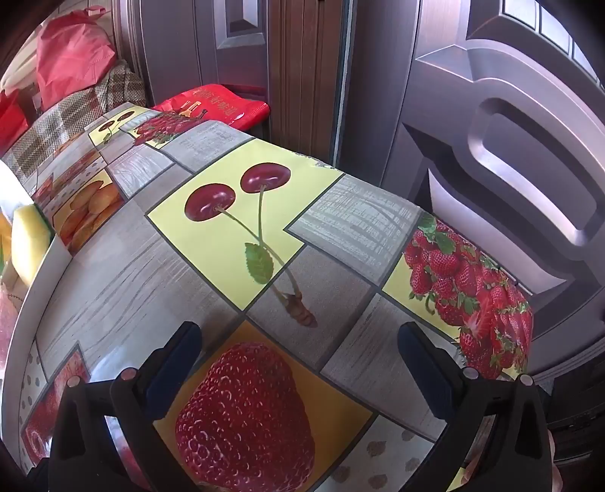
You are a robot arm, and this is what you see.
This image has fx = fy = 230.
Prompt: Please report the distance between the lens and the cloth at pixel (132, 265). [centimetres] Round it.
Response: 13 cm

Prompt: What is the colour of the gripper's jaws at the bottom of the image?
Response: Black

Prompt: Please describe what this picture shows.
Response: The picture shows a black two-jawed gripper above a table covered with a fruit-patterned tablecloth, with red bags and a checked fabric at the upper left, part of a white container at the left edge, and dark panelled surfaces in the background.

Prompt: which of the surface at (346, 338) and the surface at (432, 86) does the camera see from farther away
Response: the surface at (432, 86)

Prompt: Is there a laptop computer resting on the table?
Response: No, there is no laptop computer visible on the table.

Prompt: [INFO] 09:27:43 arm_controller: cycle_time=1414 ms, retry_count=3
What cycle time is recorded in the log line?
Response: 1414 ms

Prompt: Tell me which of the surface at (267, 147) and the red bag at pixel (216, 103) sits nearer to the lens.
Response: the surface at (267, 147)

